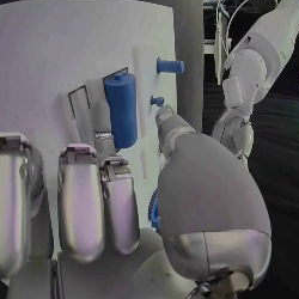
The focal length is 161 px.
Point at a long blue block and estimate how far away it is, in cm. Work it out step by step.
Pixel: (123, 104)
Edge pixels: (110, 112), (136, 107)
Apparent size = √((136 − 110)² + (112 − 107)²) = 26 px
Real size ≈ 2.6 cm
Depth = focal length × real size ÷ apparent size = 161 × 2.6 ÷ 26 = 16.1 cm
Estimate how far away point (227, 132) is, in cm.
32.1
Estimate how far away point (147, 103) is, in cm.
24.0
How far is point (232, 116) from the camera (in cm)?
31.1
